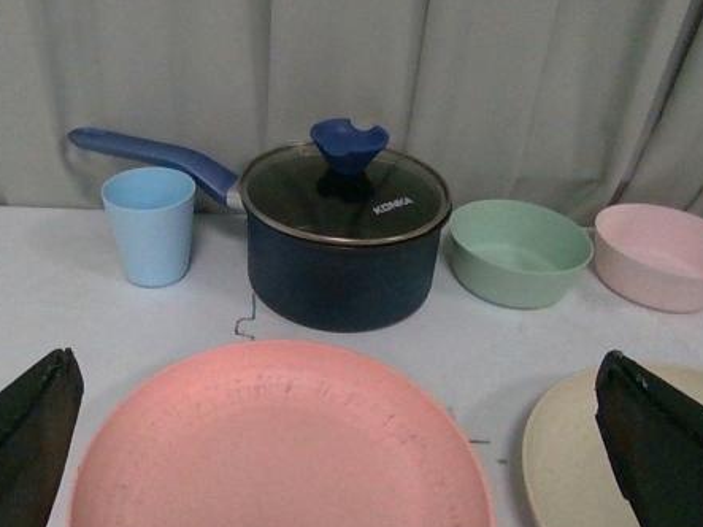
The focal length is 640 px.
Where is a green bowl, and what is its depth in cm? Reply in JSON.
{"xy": [519, 253], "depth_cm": 59.3}
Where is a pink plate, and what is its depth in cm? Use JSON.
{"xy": [270, 465], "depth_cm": 38.7}
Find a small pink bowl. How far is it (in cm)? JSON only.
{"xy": [689, 256], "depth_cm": 58.1}
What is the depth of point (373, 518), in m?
0.358
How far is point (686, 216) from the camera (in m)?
0.586
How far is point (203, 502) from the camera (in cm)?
36.4
